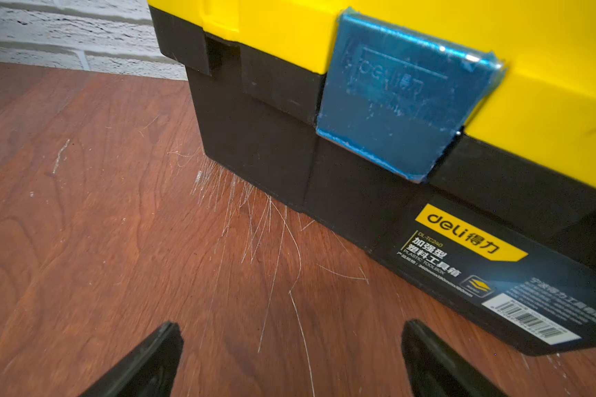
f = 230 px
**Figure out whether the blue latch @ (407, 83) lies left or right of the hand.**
Right.

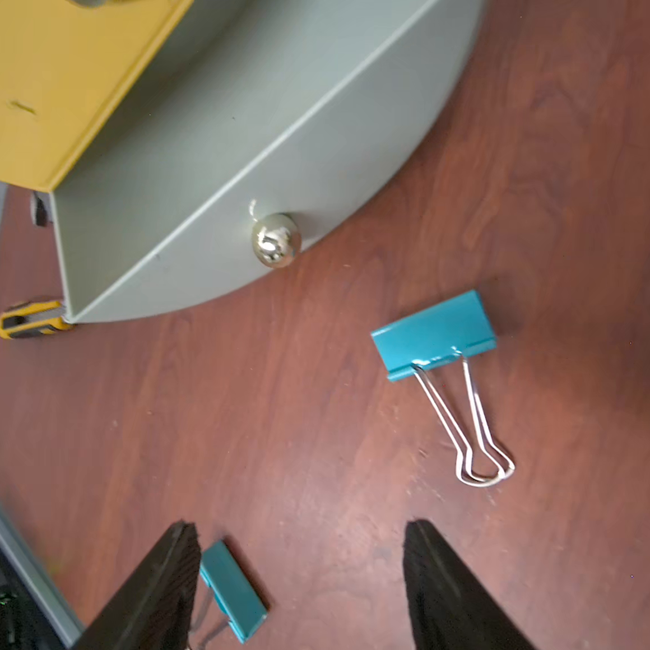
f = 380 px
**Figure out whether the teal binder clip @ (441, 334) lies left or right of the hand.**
Right.

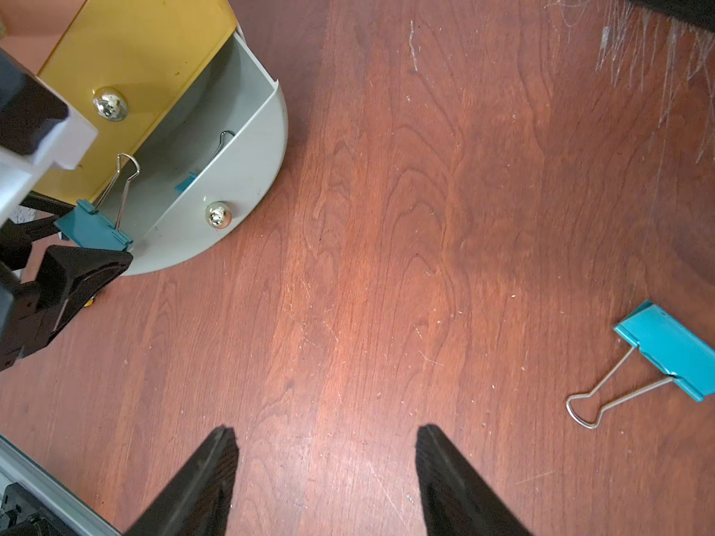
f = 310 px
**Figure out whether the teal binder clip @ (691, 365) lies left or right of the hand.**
Right.

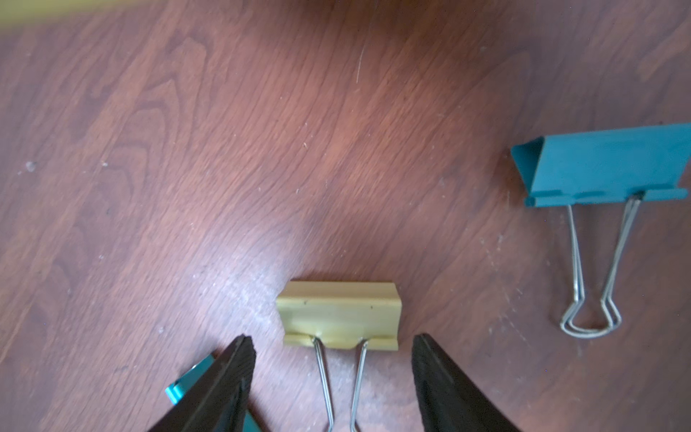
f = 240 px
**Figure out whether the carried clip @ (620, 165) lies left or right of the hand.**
Right.

